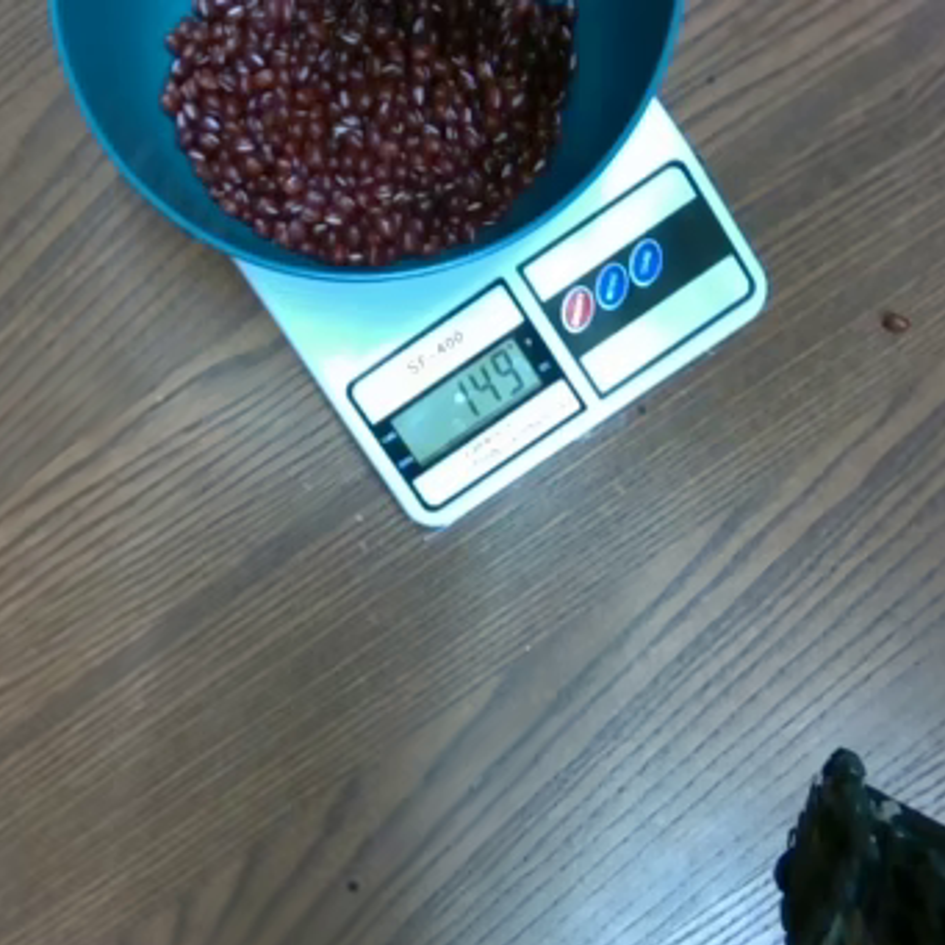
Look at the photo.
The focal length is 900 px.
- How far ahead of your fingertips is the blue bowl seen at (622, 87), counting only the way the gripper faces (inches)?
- 8.3in
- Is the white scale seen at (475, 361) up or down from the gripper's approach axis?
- down
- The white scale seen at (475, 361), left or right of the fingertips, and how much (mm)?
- 33mm right
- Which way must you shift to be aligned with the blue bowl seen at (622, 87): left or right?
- right
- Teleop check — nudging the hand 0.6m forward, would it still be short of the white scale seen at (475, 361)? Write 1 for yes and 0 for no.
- 0
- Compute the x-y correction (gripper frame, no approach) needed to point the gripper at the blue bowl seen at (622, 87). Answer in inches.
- 2.7in right and 2.6in up
